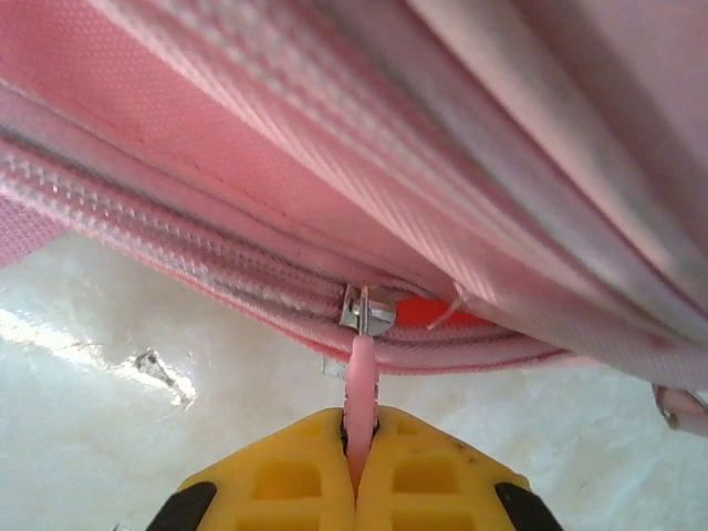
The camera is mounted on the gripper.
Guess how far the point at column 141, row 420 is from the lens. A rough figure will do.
12 cm

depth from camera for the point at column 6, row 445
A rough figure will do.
11 cm

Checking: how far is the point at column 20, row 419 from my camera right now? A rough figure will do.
11 cm

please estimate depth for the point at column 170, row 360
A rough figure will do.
12 cm

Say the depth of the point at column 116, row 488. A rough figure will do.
12 cm

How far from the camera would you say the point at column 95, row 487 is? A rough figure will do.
12 cm

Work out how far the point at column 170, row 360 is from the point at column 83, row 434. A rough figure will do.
3 cm

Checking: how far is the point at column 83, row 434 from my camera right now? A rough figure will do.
11 cm

